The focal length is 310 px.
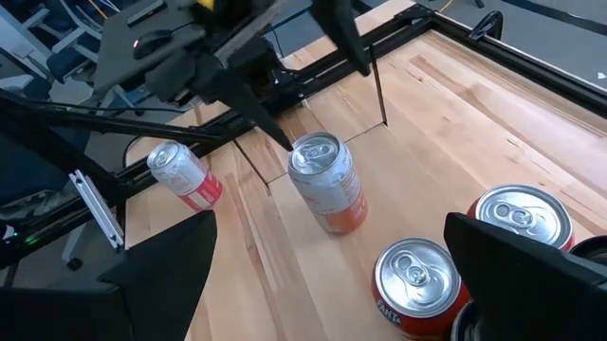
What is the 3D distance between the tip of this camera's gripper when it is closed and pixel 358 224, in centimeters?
26.8

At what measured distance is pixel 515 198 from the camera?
0.708 feet

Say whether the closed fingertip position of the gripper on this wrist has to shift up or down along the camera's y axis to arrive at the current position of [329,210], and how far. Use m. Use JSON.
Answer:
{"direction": "down", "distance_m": 0.024}

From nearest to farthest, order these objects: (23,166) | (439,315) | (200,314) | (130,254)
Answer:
(130,254), (439,315), (200,314), (23,166)

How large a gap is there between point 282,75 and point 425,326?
1.809 feet

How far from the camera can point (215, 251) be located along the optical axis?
18.77 inches

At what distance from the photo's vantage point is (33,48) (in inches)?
101.75

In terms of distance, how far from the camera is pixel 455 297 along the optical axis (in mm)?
190

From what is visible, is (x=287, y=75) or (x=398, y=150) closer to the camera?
(x=398, y=150)

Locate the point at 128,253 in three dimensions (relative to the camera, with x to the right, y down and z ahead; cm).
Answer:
(-4.3, 2.0, 7.2)

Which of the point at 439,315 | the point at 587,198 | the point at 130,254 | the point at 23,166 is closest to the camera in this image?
the point at 130,254

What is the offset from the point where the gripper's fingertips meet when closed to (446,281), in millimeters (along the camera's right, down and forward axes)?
(78, 53, 88)

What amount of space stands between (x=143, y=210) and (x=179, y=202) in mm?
82

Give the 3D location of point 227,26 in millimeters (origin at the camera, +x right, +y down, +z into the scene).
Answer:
(-58, -101, 216)

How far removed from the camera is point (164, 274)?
73mm

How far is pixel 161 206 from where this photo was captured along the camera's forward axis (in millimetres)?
581

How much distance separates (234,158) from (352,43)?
16.08 inches

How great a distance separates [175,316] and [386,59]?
63.9 centimetres

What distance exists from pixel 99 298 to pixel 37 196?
2.010m

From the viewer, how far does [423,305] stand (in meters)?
0.193

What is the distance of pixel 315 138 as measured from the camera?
0.313 metres

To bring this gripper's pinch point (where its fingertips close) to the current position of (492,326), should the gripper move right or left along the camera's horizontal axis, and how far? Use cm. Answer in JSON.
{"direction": "right", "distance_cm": 4.0}

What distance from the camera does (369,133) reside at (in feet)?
1.519

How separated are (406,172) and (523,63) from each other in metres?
0.292

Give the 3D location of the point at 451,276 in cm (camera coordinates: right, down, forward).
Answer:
(9.2, 6.9, 19.8)

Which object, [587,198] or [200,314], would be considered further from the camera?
[200,314]

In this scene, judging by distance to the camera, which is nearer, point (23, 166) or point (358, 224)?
point (358, 224)
